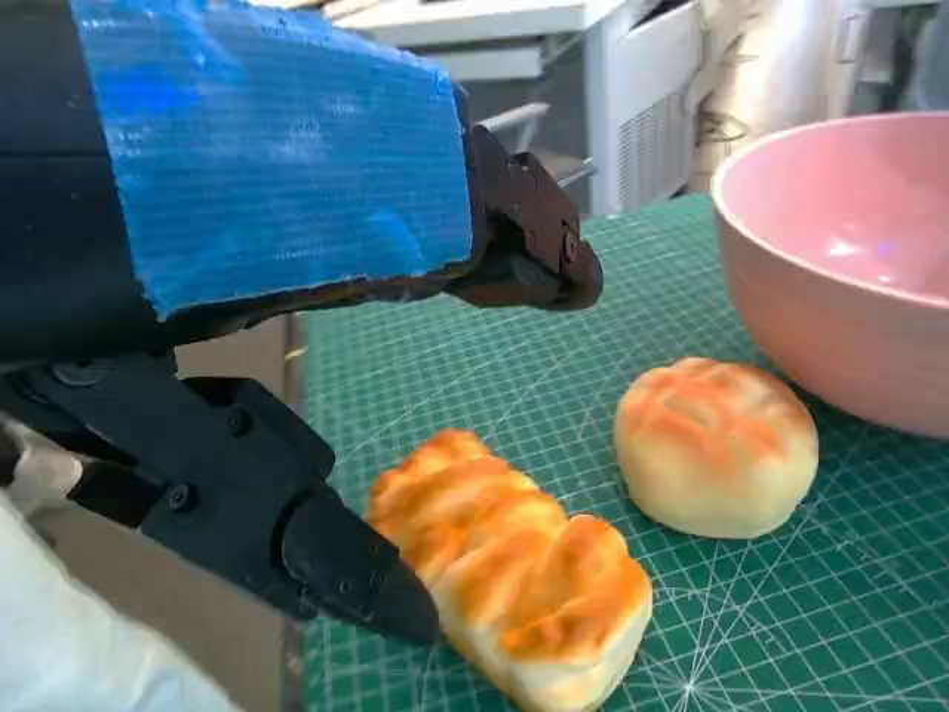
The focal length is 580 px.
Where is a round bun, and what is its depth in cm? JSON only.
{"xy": [715, 447], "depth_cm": 21.1}
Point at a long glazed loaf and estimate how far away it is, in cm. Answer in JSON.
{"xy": [512, 564], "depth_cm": 17.2}
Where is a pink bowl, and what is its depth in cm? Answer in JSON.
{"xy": [845, 252], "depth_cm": 31.8}
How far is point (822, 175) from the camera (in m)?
0.31
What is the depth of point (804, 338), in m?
0.22
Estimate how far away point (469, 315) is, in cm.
38.4
